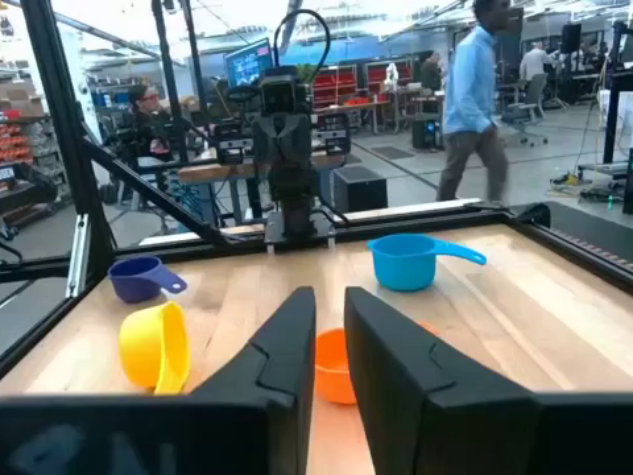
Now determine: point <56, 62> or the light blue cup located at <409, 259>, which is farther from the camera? That's point <56, 62>.
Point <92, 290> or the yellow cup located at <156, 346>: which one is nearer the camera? The yellow cup located at <156, 346>, by the look of it.
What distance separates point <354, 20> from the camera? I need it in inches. It's 201.0 inches away.
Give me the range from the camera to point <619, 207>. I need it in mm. About 3431 millimeters.
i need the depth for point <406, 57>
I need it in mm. It's roughly 5510 millimeters from the lens.
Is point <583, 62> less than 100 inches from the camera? No.
